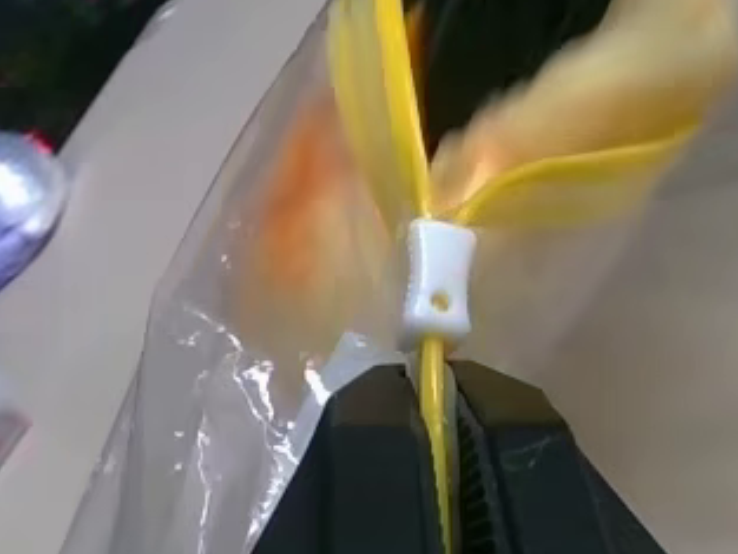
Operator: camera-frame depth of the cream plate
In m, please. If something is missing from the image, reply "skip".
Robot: skip
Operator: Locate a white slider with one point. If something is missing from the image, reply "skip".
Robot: (432, 277)
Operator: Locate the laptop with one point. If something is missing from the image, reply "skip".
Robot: skip
